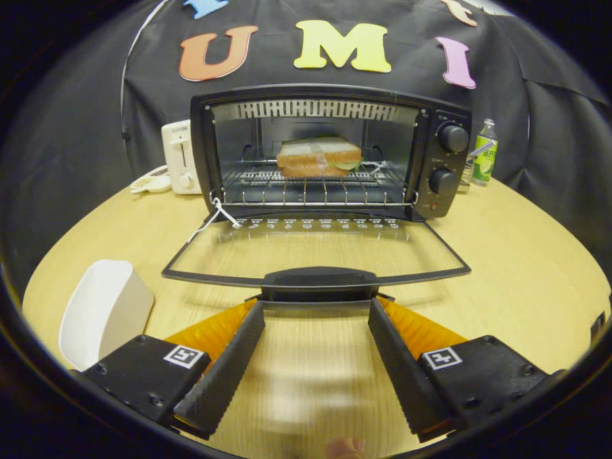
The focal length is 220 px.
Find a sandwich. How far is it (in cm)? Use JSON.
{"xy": [318, 156], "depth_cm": 25.0}
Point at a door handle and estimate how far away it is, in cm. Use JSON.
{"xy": [319, 284], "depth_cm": 14.7}
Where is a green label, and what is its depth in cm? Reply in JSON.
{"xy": [487, 157], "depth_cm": 42.8}
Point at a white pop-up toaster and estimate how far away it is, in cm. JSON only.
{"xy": [180, 156], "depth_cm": 31.3}
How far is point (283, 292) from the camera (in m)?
0.15
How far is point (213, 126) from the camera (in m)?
0.20
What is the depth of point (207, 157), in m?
0.22
